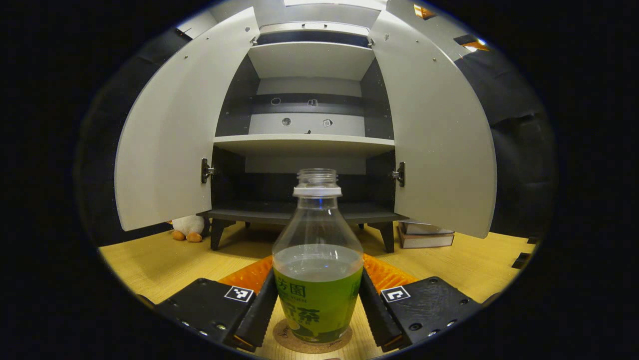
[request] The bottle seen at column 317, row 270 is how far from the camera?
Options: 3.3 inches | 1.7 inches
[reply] 3.3 inches
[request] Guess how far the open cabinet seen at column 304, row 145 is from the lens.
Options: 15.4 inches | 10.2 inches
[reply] 15.4 inches
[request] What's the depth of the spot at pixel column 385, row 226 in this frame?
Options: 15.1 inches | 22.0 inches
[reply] 15.1 inches
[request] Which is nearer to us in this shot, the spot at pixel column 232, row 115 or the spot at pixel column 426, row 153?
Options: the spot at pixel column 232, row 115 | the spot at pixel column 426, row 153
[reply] the spot at pixel column 426, row 153
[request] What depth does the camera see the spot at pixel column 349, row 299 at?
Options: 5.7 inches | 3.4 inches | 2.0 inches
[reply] 3.4 inches
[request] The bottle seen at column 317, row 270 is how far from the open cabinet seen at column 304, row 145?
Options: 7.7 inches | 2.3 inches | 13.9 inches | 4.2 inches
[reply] 13.9 inches
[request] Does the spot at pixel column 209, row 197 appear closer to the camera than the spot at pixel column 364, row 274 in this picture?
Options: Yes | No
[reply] No
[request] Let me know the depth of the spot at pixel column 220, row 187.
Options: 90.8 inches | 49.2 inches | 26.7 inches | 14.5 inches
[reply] 14.5 inches
